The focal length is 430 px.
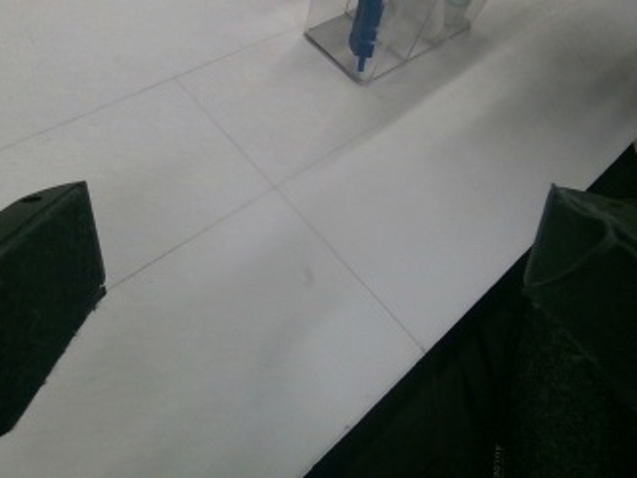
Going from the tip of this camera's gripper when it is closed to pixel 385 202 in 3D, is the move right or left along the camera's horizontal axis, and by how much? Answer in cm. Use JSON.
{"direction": "right", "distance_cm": 3.9}

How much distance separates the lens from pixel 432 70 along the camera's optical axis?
0.975 ft

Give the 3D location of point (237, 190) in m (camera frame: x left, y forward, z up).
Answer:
(0.041, 0.217, 0.025)

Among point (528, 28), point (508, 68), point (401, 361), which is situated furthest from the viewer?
point (528, 28)

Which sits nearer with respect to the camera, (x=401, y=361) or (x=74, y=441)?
(x=74, y=441)

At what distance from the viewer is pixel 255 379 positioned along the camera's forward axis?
0.575ft

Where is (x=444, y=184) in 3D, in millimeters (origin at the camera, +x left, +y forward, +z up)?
(-71, 251, 31)

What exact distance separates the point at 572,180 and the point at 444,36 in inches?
5.19

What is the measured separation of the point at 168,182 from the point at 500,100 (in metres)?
0.22

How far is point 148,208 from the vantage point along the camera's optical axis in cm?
20.0

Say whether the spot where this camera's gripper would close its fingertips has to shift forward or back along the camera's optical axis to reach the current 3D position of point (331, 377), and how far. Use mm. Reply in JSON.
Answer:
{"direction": "forward", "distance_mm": 76}

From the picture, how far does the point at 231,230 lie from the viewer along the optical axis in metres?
0.20

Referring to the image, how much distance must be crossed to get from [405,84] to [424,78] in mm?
17

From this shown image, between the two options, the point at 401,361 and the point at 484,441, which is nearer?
the point at 401,361

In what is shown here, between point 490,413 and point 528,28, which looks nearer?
point 490,413

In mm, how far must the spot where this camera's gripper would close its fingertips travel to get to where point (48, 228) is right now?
56

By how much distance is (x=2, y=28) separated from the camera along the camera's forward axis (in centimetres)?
23.2

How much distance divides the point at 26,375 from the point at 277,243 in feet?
0.47

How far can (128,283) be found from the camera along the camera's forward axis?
0.18 metres

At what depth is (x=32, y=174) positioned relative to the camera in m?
0.19

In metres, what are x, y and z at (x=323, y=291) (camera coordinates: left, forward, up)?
(-0.002, 0.201, -0.024)

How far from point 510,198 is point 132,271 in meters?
0.21

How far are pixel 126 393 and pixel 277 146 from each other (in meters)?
0.14

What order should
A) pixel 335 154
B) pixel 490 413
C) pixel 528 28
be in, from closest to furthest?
1. pixel 335 154
2. pixel 490 413
3. pixel 528 28

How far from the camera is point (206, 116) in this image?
235 mm

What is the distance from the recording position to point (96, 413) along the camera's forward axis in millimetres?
155

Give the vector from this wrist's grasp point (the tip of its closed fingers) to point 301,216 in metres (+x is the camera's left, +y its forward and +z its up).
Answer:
(0.005, 0.110, 0.007)
